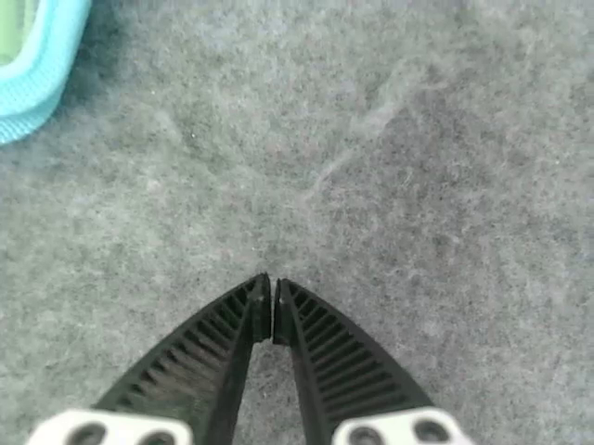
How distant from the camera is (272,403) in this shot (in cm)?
13.2

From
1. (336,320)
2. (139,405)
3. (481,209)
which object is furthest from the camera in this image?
(481,209)

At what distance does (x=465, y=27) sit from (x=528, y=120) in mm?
41

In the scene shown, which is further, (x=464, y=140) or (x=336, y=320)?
(x=464, y=140)

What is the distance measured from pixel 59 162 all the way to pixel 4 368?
6.3 cm

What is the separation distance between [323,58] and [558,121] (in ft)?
0.297

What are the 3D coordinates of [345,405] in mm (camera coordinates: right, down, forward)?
(8, 35, 81)

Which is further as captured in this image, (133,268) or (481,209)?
(481,209)

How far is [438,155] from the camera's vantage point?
0.148m

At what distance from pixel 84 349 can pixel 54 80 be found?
78 millimetres

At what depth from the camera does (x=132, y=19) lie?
0.437 ft

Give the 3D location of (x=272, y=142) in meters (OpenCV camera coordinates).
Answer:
(-0.011, -0.027, 0.138)

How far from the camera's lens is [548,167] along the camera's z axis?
15.4cm

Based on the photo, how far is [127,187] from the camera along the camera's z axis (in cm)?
13.0

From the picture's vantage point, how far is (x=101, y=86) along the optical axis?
13.0 cm

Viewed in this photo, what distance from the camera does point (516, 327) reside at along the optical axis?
14.9 centimetres

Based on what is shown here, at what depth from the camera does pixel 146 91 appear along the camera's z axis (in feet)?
0.435

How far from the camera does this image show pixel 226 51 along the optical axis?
138 millimetres

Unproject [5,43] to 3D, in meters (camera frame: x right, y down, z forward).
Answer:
(-0.091, -0.055, 0.126)

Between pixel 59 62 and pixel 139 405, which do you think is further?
pixel 59 62

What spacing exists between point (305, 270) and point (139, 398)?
6.7cm

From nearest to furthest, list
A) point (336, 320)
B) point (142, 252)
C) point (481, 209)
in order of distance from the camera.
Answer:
1. point (336, 320)
2. point (142, 252)
3. point (481, 209)

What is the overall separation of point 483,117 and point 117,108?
12.4 centimetres
